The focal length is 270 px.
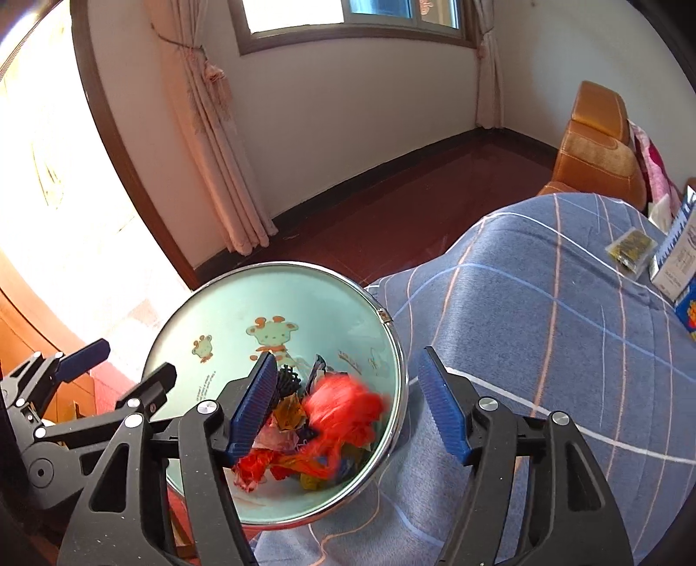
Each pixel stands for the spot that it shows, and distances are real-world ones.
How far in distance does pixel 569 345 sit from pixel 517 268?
78 mm

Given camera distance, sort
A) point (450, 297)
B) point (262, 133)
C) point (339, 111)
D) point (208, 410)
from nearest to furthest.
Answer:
point (208, 410), point (450, 297), point (262, 133), point (339, 111)

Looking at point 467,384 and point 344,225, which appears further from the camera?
point 344,225

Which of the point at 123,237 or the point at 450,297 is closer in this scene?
the point at 450,297

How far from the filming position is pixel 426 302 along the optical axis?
9.20 inches

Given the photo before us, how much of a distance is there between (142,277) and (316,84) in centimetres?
140.4

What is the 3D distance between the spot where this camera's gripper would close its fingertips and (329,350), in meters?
0.20

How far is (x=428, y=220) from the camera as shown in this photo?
1.26 m

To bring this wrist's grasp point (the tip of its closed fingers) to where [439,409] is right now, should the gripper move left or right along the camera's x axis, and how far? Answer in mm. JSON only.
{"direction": "right", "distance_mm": 32}

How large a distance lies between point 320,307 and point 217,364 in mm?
142

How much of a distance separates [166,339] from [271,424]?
0.456ft

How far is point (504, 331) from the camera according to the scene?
0.514 ft

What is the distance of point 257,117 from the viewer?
866 millimetres

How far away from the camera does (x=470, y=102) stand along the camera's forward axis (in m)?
1.64

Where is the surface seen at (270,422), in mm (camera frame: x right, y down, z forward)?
(-79, 146, 254)

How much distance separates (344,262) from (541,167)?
6.219 ft

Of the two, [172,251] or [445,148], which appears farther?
[445,148]

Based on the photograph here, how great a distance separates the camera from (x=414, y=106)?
4.401ft

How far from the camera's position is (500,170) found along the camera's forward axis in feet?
5.16

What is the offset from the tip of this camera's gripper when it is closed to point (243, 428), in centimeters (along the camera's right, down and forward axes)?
(-3.3, 0.9, -5.6)

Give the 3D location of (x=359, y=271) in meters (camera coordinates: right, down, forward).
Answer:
(0.063, -0.057, 1.084)

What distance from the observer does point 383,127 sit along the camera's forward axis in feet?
4.26

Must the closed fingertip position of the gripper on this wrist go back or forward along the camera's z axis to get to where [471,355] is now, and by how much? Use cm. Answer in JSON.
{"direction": "forward", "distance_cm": 2.1}

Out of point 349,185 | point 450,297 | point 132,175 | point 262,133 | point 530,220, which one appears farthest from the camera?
point 349,185

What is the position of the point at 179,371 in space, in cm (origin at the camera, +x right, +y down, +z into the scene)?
(-16.7, 8.7, 22.4)

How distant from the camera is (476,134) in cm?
187.1

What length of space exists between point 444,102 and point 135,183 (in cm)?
188.4
